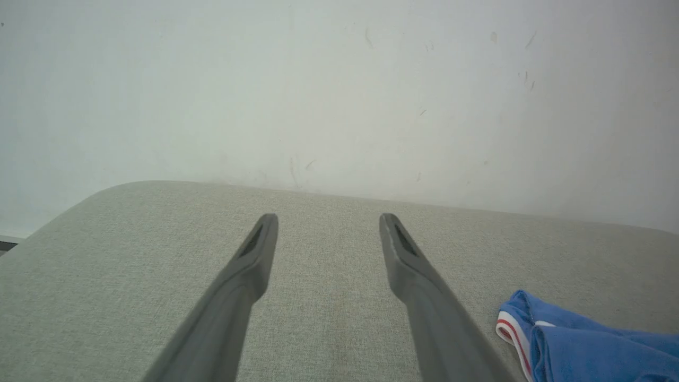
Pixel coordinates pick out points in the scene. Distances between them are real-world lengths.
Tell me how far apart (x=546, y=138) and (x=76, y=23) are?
87.7cm

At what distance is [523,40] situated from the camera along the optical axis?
0.415 meters

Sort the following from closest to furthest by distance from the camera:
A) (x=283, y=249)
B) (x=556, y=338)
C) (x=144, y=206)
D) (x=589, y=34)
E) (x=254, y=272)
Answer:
(x=254, y=272)
(x=556, y=338)
(x=283, y=249)
(x=144, y=206)
(x=589, y=34)

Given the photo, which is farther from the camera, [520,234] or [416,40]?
[416,40]

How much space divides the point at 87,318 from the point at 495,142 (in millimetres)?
620

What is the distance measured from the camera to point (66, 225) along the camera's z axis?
1.008ft

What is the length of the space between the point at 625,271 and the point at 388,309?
1.048 ft

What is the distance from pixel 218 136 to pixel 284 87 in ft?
0.547

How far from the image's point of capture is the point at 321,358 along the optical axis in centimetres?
18.7

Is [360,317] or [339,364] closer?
[339,364]

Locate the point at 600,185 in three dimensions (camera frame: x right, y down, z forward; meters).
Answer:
(0.564, 0.003, 0.542)

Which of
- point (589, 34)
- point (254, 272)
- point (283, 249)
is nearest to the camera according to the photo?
point (254, 272)

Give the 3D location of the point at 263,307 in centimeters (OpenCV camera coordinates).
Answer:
(-6.3, 10.4, 22.0)

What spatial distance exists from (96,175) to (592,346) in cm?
83.5

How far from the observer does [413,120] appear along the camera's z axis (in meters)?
0.488

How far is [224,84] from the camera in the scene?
1.533ft

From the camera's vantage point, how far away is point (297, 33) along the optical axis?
422mm

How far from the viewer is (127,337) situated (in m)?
0.190

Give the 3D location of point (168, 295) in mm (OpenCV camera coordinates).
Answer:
(-147, 97, 224)

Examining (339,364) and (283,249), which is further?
(283,249)

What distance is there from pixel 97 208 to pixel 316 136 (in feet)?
1.157

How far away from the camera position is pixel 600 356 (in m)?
0.168

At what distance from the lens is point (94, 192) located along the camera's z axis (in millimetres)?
594
